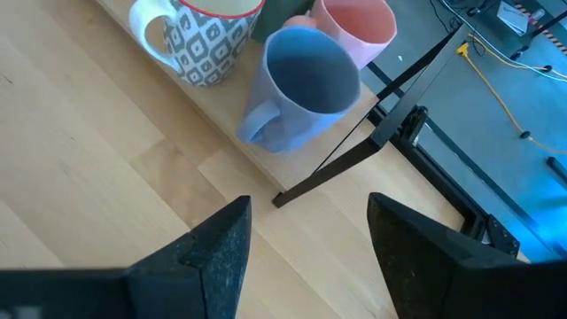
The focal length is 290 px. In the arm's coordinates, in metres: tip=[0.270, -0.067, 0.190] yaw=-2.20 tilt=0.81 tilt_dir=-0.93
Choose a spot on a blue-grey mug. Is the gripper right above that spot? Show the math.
Blue-grey mug: pixel (306, 84)
Spot straight below the gripper: (234, 255)
Offset right in the picture ~ 0.046 m
Offset up in the picture ~ 0.154 m
Picture right, in the arm's axes = (cos(yaw), sin(yaw)) = (cos(-2.20), sin(-2.20)) = (-0.589, -0.808)
Picture up, in the arm's axes = (-sin(yaw), cos(yaw)) = (0.808, -0.589)
Move = offset right * picture right + offset up * picture up = 0.046 * (-0.589, -0.808) + 0.154 * (0.808, -0.589) = (0.097, -0.128) m
New position = tip + move = (0.270, -0.067) + (0.097, -0.128) = (0.367, -0.195) m
Length of the move = sqrt(0.097**2 + (-0.128)**2) = 0.161 m
Lined up (within 0.02 m)? 0.161 >= 0.02, so no
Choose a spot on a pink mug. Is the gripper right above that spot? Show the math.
Pink mug: pixel (357, 21)
Spot straight below the gripper: (234, 255)
Offset right in the picture ~ 0.102 m
Offset up in the picture ~ 0.237 m
Picture right, in the arm's axes = (cos(yaw), sin(yaw)) = (cos(-2.20), sin(-2.20)) = (-0.589, -0.808)
Picture up, in the arm's axes = (-sin(yaw), cos(yaw)) = (0.808, -0.589)
Move = offset right * picture right + offset up * picture up = 0.102 * (-0.589, -0.808) + 0.237 * (0.808, -0.589) = (0.131, -0.222) m
New position = tip + move = (0.270, -0.067) + (0.131, -0.222) = (0.401, -0.289) m
Length of the move = sqrt(0.131**2 + (-0.222)**2) = 0.258 m
Lined up (within 0.02 m)? 0.258 >= 0.02, so no
